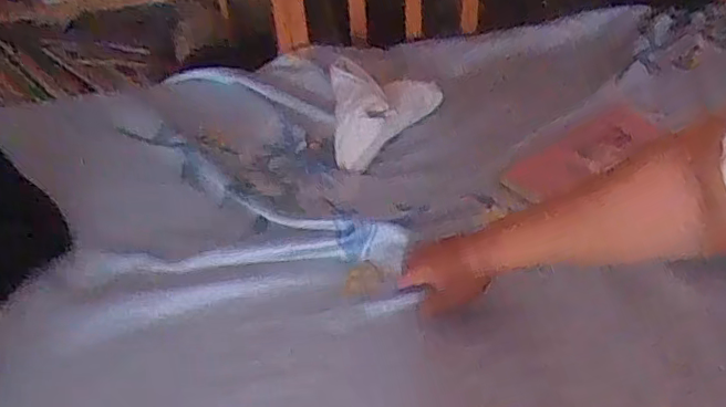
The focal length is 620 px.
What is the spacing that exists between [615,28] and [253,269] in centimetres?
74.0

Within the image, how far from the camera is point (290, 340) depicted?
66.3 centimetres

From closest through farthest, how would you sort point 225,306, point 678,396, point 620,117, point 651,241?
point 651,241, point 678,396, point 225,306, point 620,117

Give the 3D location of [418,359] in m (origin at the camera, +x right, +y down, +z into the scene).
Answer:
(0.057, 0.158, 0.626)

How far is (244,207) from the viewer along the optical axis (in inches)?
31.60

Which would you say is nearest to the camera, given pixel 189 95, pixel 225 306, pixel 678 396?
pixel 678 396

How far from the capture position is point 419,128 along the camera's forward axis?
3.028ft

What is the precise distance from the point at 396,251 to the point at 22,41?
1195 mm

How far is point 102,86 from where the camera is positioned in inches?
61.89

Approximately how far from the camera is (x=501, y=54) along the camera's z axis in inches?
40.39

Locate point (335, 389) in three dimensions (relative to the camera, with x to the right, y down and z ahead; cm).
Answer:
(-2.7, 18.8, 62.3)

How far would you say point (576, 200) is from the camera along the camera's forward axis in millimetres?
505

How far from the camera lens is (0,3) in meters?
1.375

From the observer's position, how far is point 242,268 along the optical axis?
726 millimetres

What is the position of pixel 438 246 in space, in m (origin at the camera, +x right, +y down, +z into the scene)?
(0.082, 0.046, 0.673)

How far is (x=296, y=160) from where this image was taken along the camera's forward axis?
881 millimetres

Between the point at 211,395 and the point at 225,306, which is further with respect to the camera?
the point at 225,306

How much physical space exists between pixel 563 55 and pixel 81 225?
77.4 cm

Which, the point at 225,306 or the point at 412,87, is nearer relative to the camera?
the point at 225,306

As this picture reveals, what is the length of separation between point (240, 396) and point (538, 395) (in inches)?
11.64

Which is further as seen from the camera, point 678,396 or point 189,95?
point 189,95

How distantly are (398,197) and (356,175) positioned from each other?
64 millimetres

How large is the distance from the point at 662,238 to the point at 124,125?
0.792 meters
